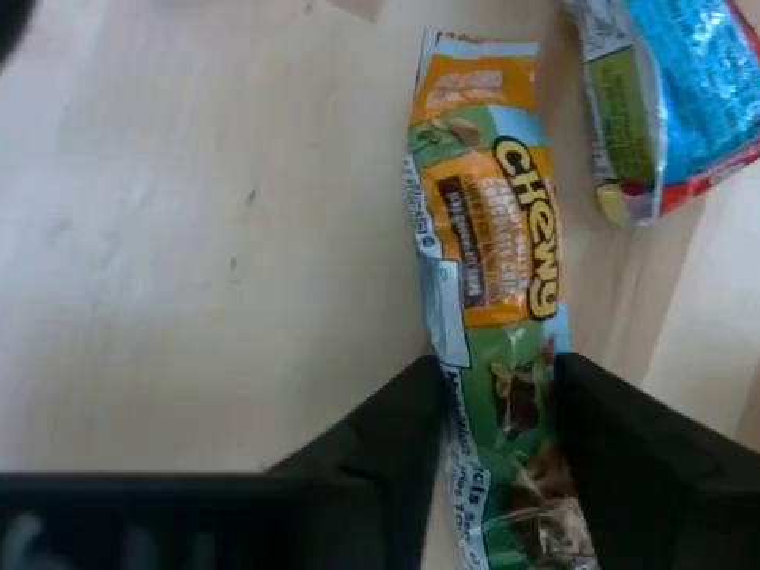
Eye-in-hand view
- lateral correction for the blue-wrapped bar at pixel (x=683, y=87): 29 millimetres to the right.
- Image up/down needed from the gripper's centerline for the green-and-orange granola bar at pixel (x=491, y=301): Up.
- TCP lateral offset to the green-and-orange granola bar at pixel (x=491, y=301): 4 millimetres to the left.
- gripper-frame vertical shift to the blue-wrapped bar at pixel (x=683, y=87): 58 millimetres up.
